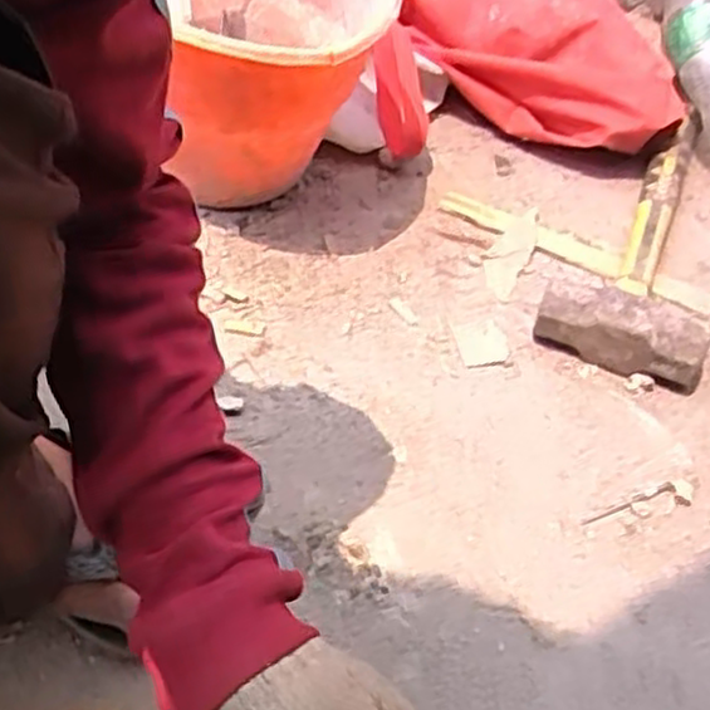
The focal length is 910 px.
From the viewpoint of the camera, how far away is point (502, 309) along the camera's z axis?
72.2 centimetres

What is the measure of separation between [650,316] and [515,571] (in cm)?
21.9

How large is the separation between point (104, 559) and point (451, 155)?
0.51 meters

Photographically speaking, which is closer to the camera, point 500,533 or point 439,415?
point 500,533

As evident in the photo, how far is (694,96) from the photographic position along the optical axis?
2.751ft

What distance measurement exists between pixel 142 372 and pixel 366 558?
259 millimetres

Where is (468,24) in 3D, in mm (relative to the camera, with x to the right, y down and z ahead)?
(101, -295, 826)

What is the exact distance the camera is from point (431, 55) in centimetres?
85.4

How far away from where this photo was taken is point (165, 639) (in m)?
0.33

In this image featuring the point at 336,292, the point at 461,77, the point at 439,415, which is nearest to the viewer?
the point at 439,415

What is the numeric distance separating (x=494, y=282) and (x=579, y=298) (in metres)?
0.09

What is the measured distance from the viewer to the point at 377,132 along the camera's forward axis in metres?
0.83

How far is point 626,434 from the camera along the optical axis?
2.123 ft

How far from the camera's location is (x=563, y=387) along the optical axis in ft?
2.20

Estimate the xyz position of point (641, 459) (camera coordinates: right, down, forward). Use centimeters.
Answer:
(20.1, 7.3, 63.5)

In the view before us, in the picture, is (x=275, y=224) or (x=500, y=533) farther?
(x=275, y=224)

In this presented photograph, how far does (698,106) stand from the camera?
32.95 inches

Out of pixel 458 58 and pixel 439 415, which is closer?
pixel 439 415

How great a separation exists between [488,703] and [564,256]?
1.276 ft

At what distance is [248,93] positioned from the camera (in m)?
0.65

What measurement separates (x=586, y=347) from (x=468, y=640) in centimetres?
24.0

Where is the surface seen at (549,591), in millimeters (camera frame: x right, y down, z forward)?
(123, 149, 565)

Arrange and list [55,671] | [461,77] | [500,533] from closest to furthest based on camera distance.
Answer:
[55,671]
[500,533]
[461,77]
